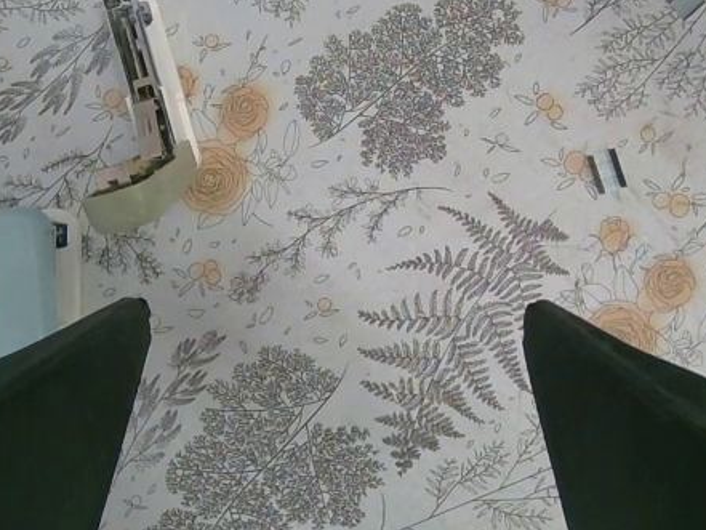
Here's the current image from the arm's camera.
In camera coordinates, point (417,112) has a depth of 13.3 in.
The real-world distance between point (295,489) and the white stapler seen at (144,112) is approximately 8.3 in.
Going straight from point (194,445) to point (417,112) covers 8.6 in.
The white stapler seen at (144,112) sits 11.9 in from the camera.
From where the picture was taken, point (335,439) is about 13.4 in away.
Taking depth into account, point (335,439) and point (369,154) are 6.1 in apart.
